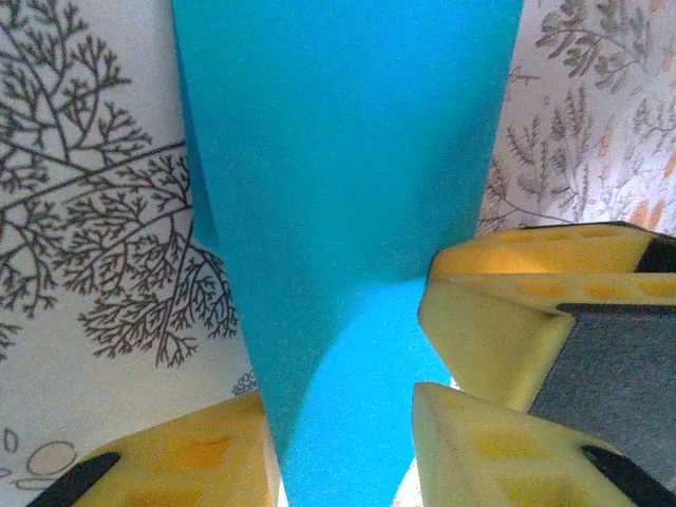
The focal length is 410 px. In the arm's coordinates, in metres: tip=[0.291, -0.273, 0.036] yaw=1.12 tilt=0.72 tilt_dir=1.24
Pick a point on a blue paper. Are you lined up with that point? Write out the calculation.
Blue paper: pixel (345, 113)
Where the gripper would land if it went straight down: (311, 374)
Offset right in the picture: about 0.014 m
Offset up in the picture: about 0.062 m
Picture right, in the arm's axes = (cos(yaw), sin(yaw)) = (cos(1.12), sin(1.12)) = (0.436, 0.900)
Picture up, in the arm's axes = (-sin(yaw), cos(yaw)) = (-0.900, 0.436)
Move = offset right * picture right + offset up * picture up = 0.014 * (0.436, 0.900) + 0.062 * (-0.900, 0.436) = (-0.050, 0.040) m
New position = tip + move = (0.291, -0.273) + (-0.050, 0.040) = (0.241, -0.233) m
Length of the move = sqrt((-0.050)^2 + 0.040^2) = 0.064 m
Lined up (within 0.02 m)? 0.064 >= 0.02, so no
